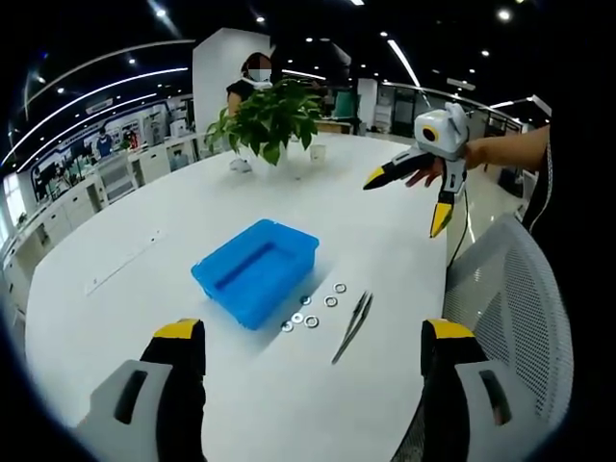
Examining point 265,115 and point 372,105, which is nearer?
point 265,115

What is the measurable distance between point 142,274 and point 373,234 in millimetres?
489

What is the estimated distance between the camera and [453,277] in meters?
0.308

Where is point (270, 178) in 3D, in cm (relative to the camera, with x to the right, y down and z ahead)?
(-14.3, -18.4, 67.7)

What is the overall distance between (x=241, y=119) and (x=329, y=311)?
1.952 ft

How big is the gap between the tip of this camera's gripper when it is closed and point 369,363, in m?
0.144

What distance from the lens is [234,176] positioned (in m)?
0.708

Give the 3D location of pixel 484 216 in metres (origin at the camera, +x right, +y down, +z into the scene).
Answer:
(2.269, -0.205, 1.963)

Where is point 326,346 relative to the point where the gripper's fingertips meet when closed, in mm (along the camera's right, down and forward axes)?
(14, 82, 107)

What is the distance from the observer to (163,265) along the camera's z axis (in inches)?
12.71

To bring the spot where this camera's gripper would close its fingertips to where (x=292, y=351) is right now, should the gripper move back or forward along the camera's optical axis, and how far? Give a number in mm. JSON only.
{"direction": "forward", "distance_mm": 100}

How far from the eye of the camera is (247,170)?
758mm

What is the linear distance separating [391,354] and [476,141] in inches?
13.93

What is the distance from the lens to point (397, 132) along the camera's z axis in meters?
5.439

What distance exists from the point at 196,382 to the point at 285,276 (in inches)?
8.06

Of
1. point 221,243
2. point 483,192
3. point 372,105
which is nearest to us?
point 221,243

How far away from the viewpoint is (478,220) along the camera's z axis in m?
1.856

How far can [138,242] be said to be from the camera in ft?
1.234

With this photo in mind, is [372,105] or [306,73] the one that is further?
[372,105]

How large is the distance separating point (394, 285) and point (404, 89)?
6.689m

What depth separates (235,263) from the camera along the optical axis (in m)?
0.321

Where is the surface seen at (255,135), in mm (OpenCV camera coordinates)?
(-175, -297, 560)

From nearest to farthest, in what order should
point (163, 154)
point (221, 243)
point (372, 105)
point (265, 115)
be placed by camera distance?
point (221, 243) → point (265, 115) → point (163, 154) → point (372, 105)

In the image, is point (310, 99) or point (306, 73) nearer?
point (310, 99)

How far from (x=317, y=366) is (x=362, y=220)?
0.333m

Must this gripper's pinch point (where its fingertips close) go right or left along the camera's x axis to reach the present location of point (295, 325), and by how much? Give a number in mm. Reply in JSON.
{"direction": "left", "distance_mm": 25}

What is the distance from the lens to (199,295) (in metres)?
0.276
